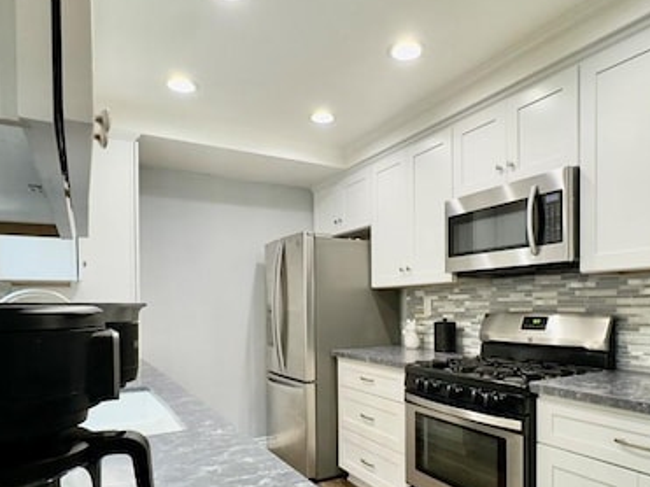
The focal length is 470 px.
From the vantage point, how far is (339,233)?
13.0ft

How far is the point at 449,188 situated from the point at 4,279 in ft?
7.93

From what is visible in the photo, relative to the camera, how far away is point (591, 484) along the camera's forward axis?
152 cm

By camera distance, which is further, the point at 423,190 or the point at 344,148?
the point at 344,148

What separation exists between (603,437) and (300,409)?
86.9 inches

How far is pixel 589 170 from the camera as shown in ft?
6.63

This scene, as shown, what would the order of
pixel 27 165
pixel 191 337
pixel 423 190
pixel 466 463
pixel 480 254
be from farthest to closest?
pixel 191 337 → pixel 423 190 → pixel 480 254 → pixel 466 463 → pixel 27 165

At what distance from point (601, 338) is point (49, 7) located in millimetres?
2313

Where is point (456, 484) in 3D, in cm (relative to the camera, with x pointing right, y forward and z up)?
(61, 203, -113)

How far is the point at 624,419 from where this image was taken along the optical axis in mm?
1453

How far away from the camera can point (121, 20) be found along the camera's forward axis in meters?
2.19

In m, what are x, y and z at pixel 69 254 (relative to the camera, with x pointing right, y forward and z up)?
(-1.38, 2.66, -0.09)

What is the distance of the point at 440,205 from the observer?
9.36ft

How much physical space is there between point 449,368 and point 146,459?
1917mm

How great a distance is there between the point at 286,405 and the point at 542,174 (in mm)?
2409

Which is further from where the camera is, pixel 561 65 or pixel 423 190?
pixel 423 190

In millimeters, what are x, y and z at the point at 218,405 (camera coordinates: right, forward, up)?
(-859, 3725, -1334)

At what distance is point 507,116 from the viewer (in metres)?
2.45

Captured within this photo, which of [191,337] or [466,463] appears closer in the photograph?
[466,463]

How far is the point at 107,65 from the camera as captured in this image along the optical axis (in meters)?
2.57

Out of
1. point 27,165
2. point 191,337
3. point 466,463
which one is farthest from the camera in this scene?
point 191,337

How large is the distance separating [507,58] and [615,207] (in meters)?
0.94

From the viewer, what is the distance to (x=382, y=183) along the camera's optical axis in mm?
3408
